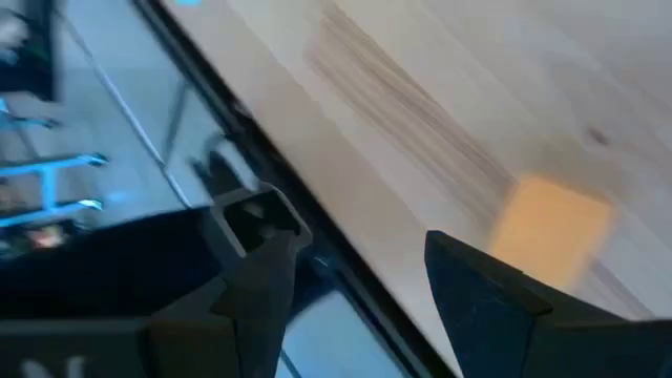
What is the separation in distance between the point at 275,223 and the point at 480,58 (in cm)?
13.0

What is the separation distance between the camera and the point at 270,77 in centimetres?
21.5

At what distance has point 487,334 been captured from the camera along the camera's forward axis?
0.07 m

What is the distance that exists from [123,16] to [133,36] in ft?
0.08

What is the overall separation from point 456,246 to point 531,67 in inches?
3.17

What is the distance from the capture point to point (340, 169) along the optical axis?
0.20 meters

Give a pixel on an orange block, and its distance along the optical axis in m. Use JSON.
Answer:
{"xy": [546, 228], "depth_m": 0.131}

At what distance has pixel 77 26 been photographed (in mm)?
410

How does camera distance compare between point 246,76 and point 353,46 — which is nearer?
point 353,46

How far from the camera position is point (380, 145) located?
0.571 ft

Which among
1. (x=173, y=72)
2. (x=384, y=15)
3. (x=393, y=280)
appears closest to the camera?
(x=384, y=15)

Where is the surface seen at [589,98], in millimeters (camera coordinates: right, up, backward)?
(87, 31, -115)

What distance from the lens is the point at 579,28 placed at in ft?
0.37

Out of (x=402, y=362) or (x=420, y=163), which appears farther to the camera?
(x=402, y=362)

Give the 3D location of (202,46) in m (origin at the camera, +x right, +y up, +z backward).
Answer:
(-0.100, 0.108, -0.255)

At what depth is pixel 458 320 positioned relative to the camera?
8.3 centimetres

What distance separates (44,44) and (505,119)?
551mm

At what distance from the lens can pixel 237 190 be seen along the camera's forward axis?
0.20m
